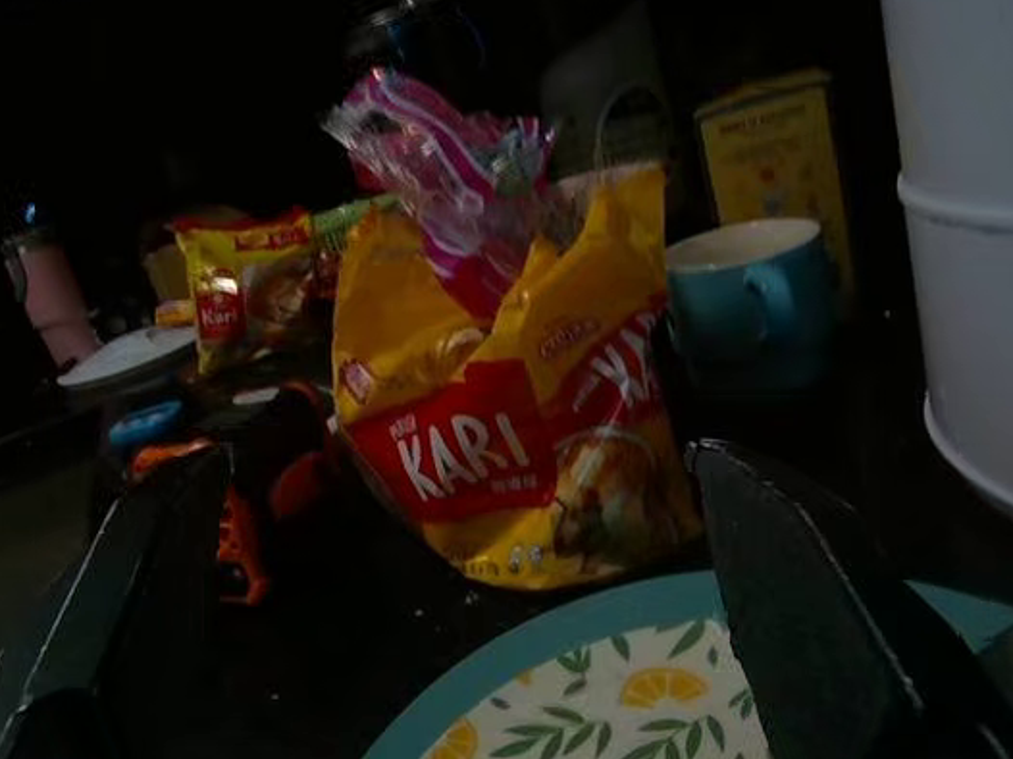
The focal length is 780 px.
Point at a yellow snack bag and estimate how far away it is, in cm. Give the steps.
Position in the image: (513, 432)
Endpoints: (337, 404), (651, 371)
Size in pixels = √((651 − 337)² + (404 − 371)²) = 316 px
Real size ≈ 11.7 cm
Depth = focal length × real size ÷ size in pixels = 780 × 11.7 ÷ 316 = 28.9 cm
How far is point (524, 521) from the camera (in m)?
0.275
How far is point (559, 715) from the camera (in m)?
0.222
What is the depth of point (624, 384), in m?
0.261
